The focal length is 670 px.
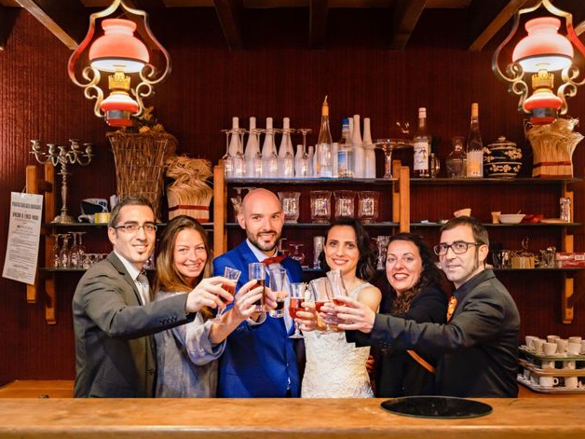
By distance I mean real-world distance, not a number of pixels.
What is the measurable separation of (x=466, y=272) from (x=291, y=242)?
2.16 metres

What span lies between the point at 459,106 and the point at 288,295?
290cm

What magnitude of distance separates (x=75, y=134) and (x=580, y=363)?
391 cm

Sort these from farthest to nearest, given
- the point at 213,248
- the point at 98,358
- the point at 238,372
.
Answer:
the point at 213,248
the point at 238,372
the point at 98,358

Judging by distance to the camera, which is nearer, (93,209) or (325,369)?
(325,369)

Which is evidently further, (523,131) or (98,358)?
(523,131)

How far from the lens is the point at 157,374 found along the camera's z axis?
9.55 feet

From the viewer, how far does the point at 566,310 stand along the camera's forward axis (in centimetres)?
482

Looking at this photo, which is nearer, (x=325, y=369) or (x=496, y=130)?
(x=325, y=369)

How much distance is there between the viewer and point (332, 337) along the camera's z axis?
3.12 meters

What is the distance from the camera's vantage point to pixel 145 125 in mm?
4608

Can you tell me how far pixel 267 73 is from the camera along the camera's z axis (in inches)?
196

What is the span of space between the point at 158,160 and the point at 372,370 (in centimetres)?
213

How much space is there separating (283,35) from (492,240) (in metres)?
2.13

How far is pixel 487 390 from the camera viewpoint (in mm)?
2575

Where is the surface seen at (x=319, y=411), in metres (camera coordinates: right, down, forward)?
(0.08, 0.59, 2.05)

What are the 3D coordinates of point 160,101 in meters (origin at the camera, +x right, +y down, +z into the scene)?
(-0.98, -0.88, 5.00)

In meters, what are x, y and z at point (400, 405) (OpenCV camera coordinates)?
(0.34, 0.59, 2.11)

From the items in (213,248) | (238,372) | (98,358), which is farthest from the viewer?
(213,248)

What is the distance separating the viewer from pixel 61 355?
16.2 feet

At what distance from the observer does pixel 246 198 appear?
3583 millimetres

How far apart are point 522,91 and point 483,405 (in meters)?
1.69

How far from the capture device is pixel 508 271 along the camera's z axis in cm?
487
